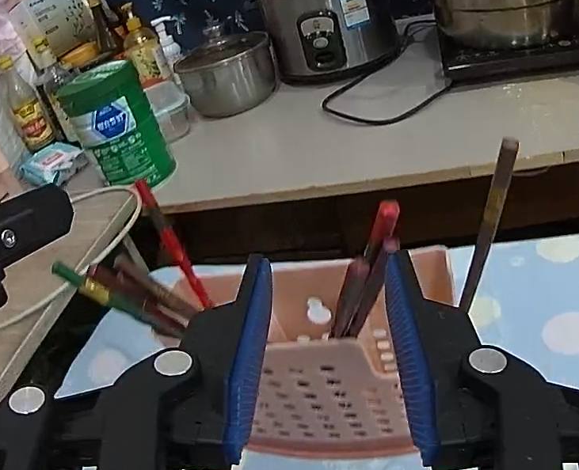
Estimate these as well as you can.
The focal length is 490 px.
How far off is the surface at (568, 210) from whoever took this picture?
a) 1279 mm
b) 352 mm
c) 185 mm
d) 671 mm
d)
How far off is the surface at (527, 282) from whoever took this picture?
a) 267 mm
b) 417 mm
b)
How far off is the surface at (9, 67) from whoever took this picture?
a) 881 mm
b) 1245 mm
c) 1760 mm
a)
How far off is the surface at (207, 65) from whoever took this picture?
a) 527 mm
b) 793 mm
b)
